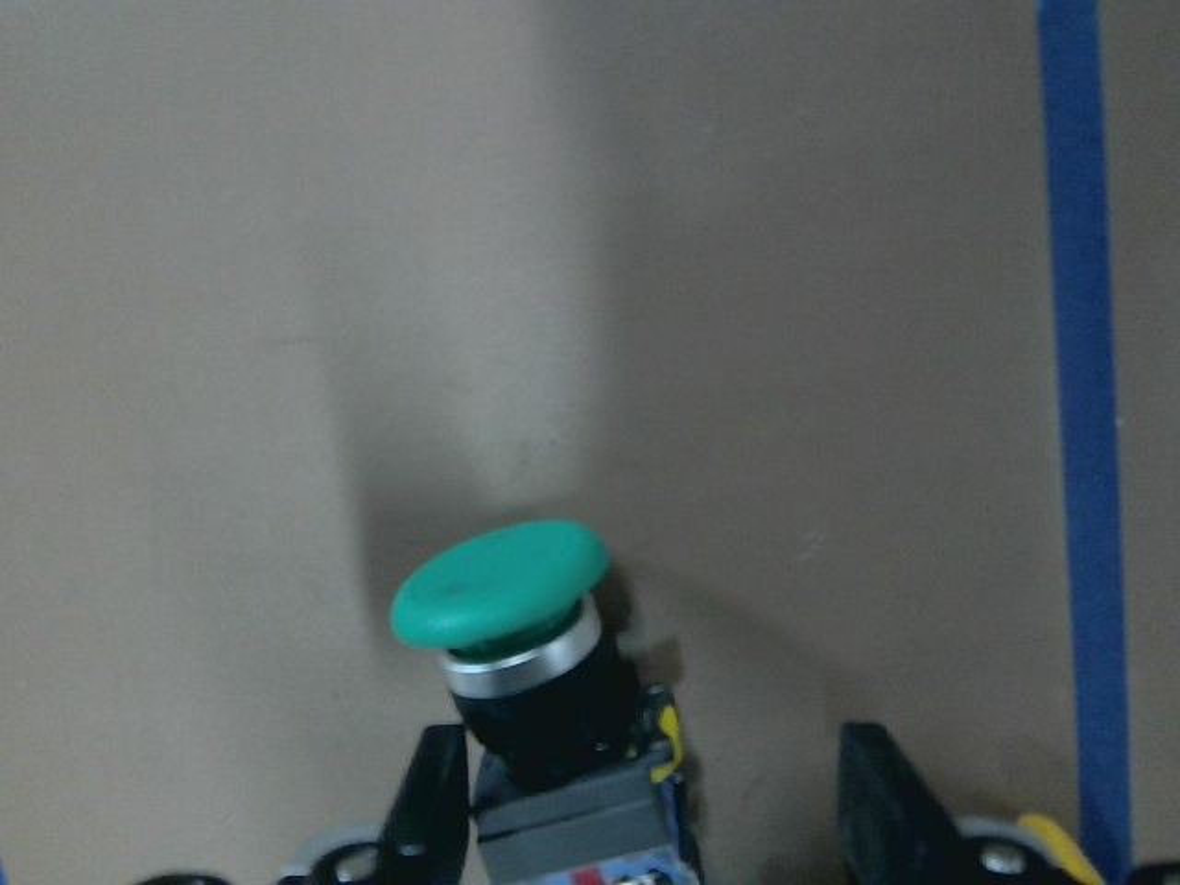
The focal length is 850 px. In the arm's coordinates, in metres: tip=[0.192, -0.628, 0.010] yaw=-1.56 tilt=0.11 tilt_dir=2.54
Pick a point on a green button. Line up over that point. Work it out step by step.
Green button: pixel (509, 581)
Going straight down, the gripper lands at: (661, 751)
Gap right in the image: about -0.026 m
Gap up in the image: about 0.039 m
Image right, in the arm's axes = (cos(yaw), sin(yaw)) = (cos(-1.56), sin(-1.56)) = (0.011, -1.000)
Image up, in the arm's axes = (-sin(yaw), cos(yaw)) = (1.000, 0.011)
Move = gap right * image right + gap up * image up = -0.026 * (0.011, -1.000) + 0.039 * (1.000, 0.011) = (0.039, 0.026) m
Goal = tip + move = (0.192, -0.628) + (0.039, 0.026) = (0.231, -0.602) m
Length of the move = sqrt(0.039^2 + 0.026^2) = 0.047 m
Lined up before moving (within 0.02 m)? 0.047 >= 0.02, so no
